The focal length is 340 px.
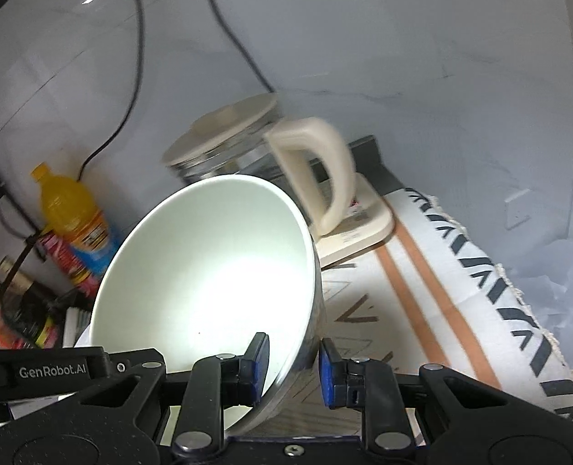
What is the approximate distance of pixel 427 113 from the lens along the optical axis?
1.747ft

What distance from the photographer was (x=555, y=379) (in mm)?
190

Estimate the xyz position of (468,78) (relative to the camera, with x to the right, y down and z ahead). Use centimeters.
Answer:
(32.2, -28.5, 50.1)

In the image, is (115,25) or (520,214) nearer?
(115,25)

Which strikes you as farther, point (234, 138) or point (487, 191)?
point (487, 191)

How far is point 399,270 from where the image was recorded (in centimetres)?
36.0

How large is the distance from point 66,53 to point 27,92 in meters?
0.094

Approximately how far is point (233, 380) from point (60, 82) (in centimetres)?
53.0

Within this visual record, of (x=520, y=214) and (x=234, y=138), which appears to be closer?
(x=234, y=138)

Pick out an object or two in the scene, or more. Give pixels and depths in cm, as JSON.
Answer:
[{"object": "patterned cloth", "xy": [457, 289], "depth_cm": 30.5}]

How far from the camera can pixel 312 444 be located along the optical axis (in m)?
0.053

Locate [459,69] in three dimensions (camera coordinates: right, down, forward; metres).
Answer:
(0.298, -0.294, 0.490)

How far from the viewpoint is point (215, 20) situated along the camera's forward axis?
0.404 metres

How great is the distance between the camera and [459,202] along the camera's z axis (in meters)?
0.651

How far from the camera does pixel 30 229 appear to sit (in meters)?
0.495

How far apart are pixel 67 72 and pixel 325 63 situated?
1.295ft

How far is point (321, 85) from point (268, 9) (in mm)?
143

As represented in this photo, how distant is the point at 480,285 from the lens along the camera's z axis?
0.961 ft
